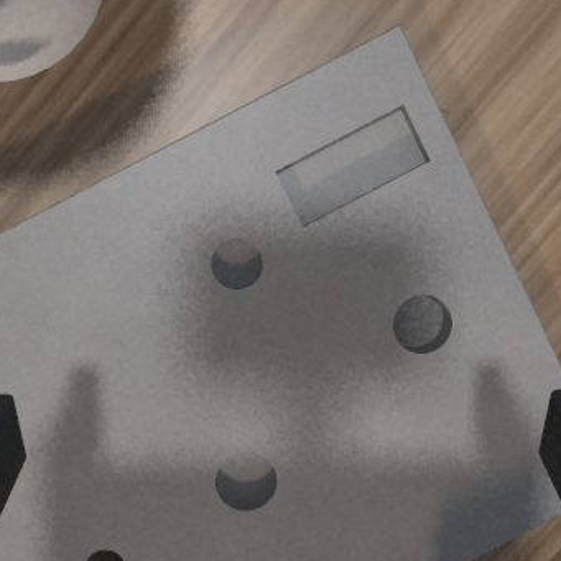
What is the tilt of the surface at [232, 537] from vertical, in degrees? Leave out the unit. 90
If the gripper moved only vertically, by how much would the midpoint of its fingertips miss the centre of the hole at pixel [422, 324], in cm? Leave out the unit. 3.9
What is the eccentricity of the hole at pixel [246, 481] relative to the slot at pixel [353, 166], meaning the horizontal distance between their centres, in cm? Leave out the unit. 8.4
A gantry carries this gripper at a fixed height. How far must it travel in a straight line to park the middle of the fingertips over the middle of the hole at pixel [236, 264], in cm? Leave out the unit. 2.4
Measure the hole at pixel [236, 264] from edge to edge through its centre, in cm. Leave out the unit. 1.3
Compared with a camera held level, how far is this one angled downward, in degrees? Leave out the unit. 82
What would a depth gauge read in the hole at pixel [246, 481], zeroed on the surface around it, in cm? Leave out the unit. 0.4
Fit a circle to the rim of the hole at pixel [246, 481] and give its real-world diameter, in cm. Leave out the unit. 1.6
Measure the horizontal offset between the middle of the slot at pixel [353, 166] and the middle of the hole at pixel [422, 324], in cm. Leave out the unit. 4.4
